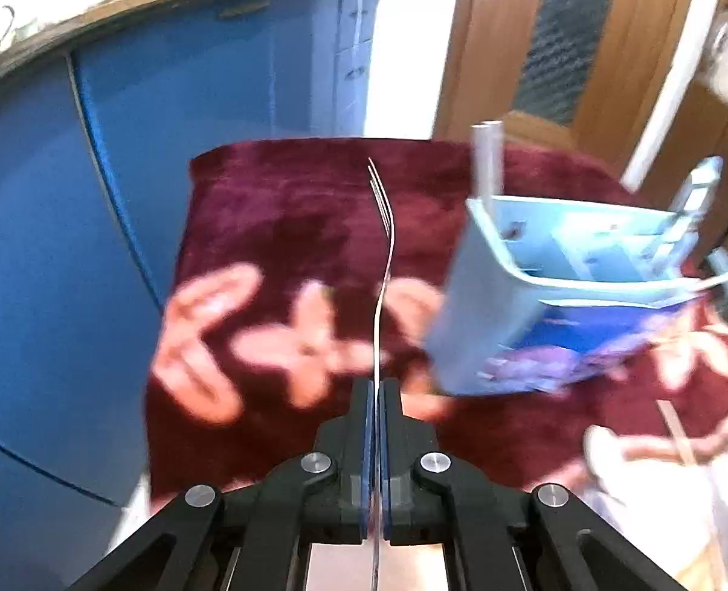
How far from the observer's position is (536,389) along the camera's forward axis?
22.5 centimetres

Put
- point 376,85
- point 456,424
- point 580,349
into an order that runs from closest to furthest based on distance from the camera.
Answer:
point 580,349 < point 456,424 < point 376,85

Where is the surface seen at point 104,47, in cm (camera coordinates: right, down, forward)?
(-33.0, -30.8, 30.4)

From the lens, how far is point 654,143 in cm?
105.2

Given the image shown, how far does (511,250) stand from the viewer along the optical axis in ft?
0.688

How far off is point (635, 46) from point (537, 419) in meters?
1.479

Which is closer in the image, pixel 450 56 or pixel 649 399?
pixel 649 399

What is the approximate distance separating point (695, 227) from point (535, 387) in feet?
0.574

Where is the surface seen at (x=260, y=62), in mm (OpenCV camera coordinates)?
(-222, -486, 650)

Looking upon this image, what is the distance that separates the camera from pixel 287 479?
2.83 inches

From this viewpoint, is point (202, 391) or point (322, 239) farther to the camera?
point (322, 239)

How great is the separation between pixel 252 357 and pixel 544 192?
0.364 m

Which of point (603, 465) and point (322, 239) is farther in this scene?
point (322, 239)

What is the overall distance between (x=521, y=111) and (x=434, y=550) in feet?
4.973

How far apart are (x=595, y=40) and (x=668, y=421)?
54.77 inches

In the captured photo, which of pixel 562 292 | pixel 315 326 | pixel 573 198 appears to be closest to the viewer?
pixel 562 292

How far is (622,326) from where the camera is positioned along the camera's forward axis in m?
0.159

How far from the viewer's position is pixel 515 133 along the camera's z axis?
131.8 centimetres

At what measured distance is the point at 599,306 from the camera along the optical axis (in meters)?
0.141

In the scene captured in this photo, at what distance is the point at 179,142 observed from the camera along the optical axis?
53.0 cm

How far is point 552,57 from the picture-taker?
104.7cm

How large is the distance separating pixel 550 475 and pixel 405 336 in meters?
0.138

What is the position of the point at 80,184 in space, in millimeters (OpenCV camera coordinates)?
(-372, -143, 368)
